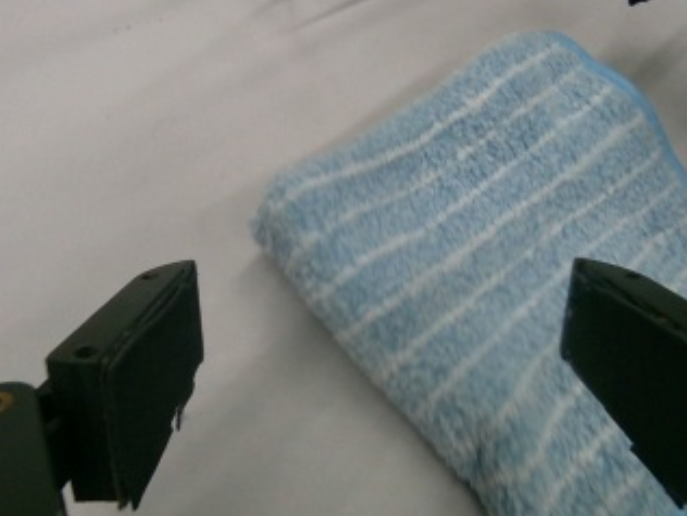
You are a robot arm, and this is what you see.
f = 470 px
- Which one is more distant from the lens: the surface at column 408, row 456 or the surface at column 560, row 274?
- The surface at column 560, row 274.
- Given 40 centimeters, is the surface at column 163, row 24 nearer the camera than that?
- Yes.
- What's the as-the-crow-flies distance from the surface at column 347, row 410 to the surface at column 363, row 89 in cm?
- ~14 centimeters.
